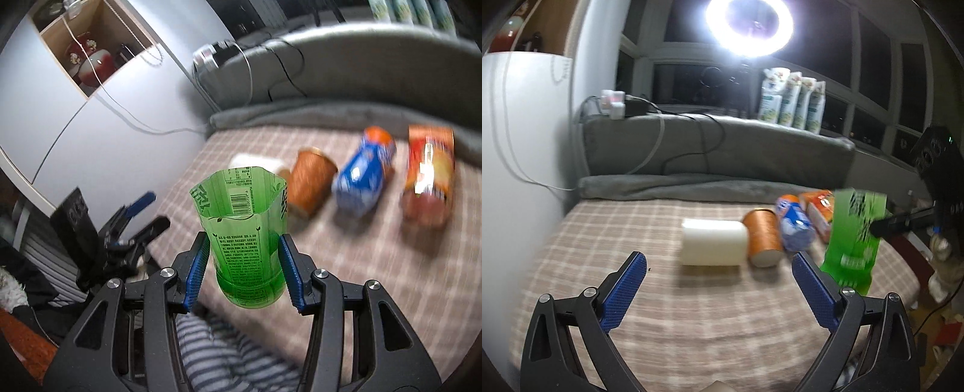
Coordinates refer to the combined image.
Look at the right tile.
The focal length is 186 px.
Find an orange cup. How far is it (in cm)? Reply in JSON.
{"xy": [762, 237], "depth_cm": 28.0}
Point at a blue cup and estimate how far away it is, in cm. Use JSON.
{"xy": [795, 224], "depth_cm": 30.7}
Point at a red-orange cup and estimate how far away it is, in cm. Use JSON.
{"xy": [819, 211], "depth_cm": 36.3}
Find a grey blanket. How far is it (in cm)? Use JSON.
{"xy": [693, 187], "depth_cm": 44.4}
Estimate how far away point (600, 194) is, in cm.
39.5
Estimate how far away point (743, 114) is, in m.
0.518
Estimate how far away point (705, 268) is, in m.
0.279
